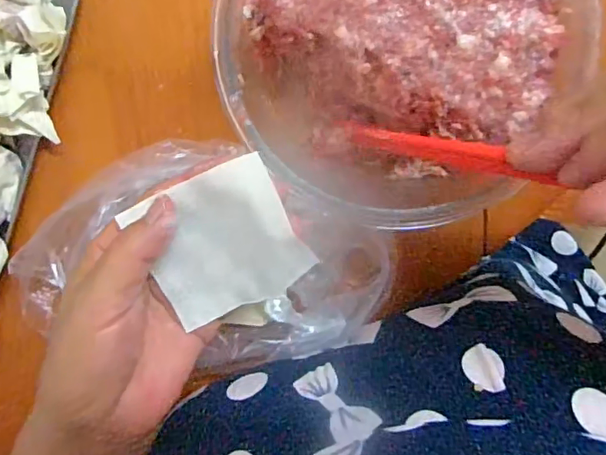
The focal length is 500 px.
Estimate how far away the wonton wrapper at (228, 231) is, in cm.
23.6
